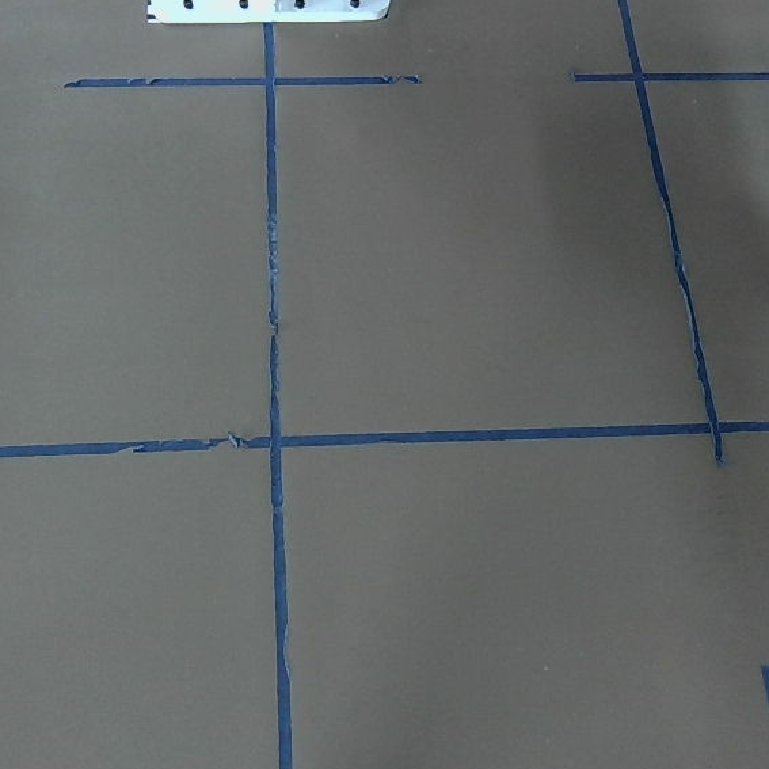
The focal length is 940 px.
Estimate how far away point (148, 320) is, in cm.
87.9
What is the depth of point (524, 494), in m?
0.82
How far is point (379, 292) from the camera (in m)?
0.90
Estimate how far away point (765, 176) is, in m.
0.97
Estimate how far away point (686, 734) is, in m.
0.75
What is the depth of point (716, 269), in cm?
92.9
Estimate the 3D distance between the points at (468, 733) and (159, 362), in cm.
41.2
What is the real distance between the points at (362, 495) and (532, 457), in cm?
15.8
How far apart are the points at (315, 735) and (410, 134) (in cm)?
58.3
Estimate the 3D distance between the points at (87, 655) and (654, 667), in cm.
46.3
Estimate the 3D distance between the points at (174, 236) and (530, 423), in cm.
38.5
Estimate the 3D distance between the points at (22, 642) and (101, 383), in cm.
22.8
